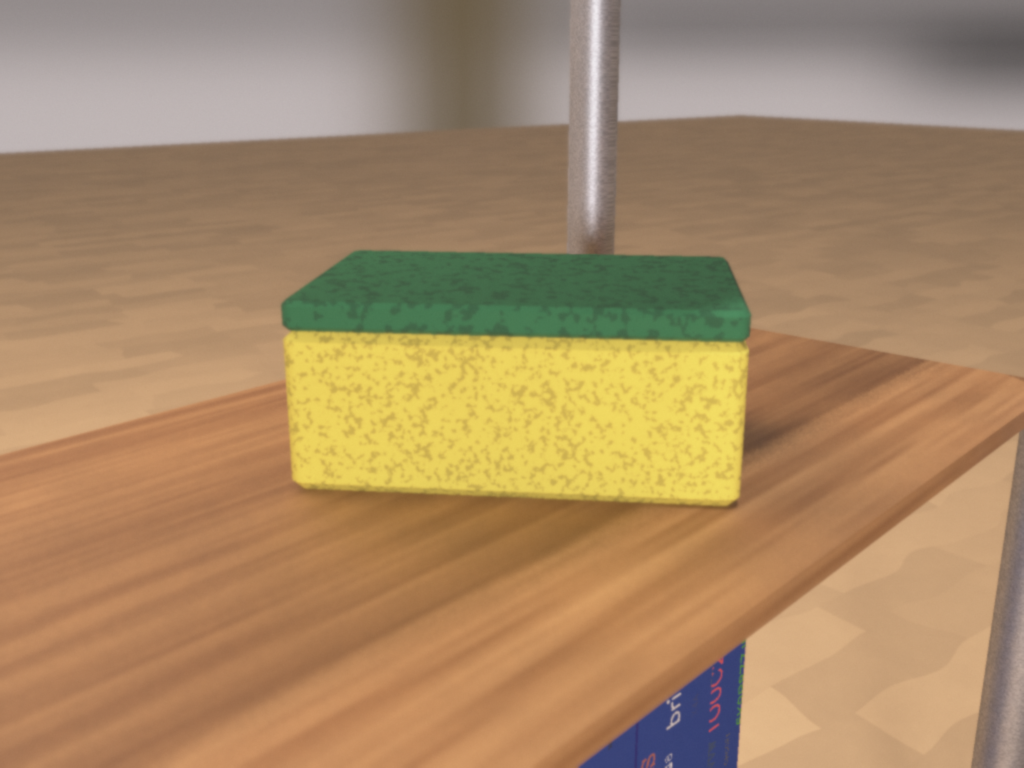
Operator: Is the distance from the camera to the spot at pixel (x=767, y=130) smaller than the distance from the camera to the spot at pixel (x=654, y=763)?
Robot: no
Operator: What's the 3D distance the sponge at (x=520, y=376) to the spot at pixel (x=46, y=525)?
Robot: 0.093 m
Operator: Find the depth of the sponge at (x=520, y=376).
Robot: 0.205 m
Operator: I need to know if the spot at pixel (x=579, y=533) is closer than 0.1 m to the camera.
Robot: no
